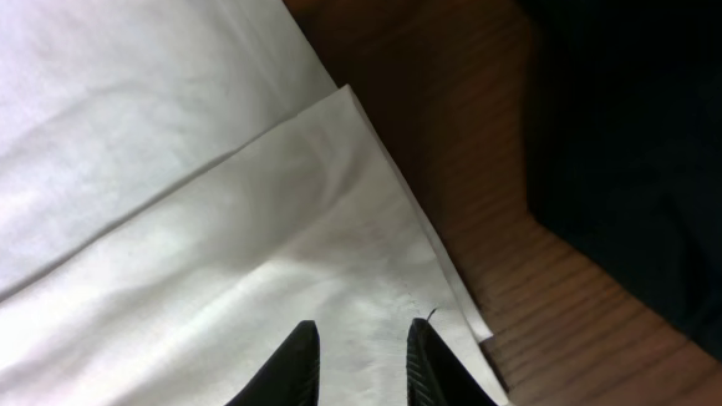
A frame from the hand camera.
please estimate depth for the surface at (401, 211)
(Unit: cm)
14.2cm
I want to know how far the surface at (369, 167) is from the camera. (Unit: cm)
14.2cm
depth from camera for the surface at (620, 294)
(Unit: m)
0.141m
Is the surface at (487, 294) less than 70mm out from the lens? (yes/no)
No
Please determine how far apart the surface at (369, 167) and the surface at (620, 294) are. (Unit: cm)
9.9cm
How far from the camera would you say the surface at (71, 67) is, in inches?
5.7in
